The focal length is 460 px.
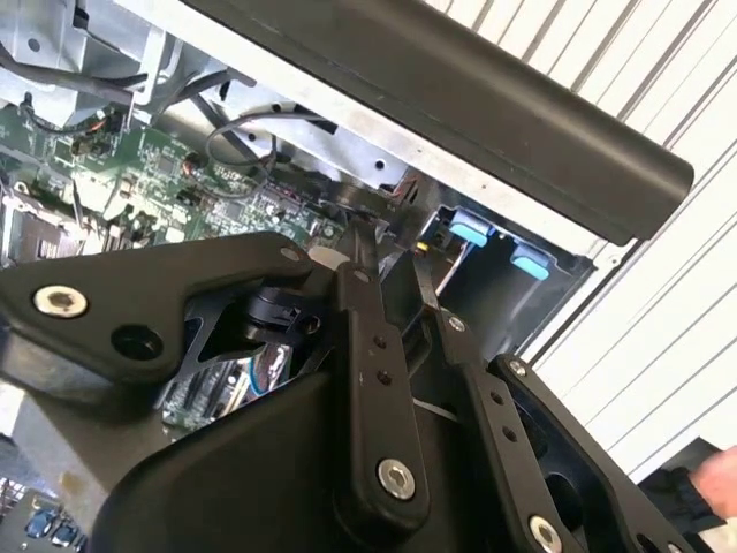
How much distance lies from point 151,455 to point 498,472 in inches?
2.12

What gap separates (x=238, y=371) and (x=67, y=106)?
25.1cm

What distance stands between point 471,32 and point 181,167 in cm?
25.3

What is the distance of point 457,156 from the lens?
0.170 metres

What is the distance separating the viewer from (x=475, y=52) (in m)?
0.158

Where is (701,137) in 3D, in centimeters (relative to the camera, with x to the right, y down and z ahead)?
(22.4, -9.2, 30.2)

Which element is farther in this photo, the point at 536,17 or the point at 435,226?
the point at 536,17

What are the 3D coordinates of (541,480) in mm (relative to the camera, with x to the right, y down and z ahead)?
(30, 36, 78)

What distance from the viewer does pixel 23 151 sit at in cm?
34.7

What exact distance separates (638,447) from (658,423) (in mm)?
35

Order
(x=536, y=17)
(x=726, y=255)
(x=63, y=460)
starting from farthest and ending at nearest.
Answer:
1. (x=726, y=255)
2. (x=536, y=17)
3. (x=63, y=460)

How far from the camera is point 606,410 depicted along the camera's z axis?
0.417 m

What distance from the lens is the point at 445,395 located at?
10.6 cm

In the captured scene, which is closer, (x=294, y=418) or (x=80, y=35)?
(x=294, y=418)

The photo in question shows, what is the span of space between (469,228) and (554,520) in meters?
0.133

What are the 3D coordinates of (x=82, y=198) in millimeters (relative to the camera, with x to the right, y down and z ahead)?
(-228, -61, 362)

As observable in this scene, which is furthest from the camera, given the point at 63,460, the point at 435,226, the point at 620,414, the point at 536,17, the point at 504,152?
the point at 620,414

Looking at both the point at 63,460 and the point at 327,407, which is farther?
the point at 327,407

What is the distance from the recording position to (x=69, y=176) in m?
0.356

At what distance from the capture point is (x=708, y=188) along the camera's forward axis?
317 mm

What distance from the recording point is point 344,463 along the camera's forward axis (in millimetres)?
67

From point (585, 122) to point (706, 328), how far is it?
29.9 cm

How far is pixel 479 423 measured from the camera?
88mm
